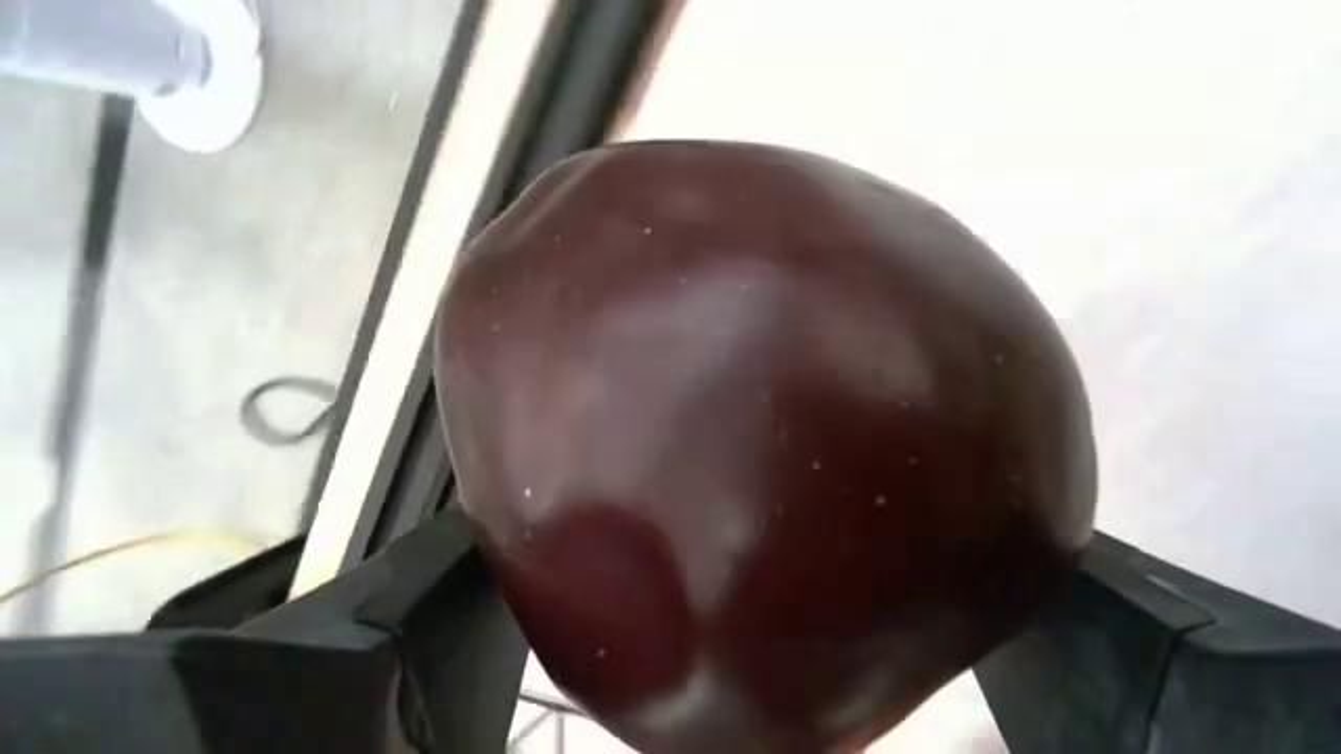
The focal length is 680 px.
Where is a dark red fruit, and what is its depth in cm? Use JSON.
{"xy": [765, 411], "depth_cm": 5.8}
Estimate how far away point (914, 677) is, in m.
0.065
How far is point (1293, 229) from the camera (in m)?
0.138
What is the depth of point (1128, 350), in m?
0.151
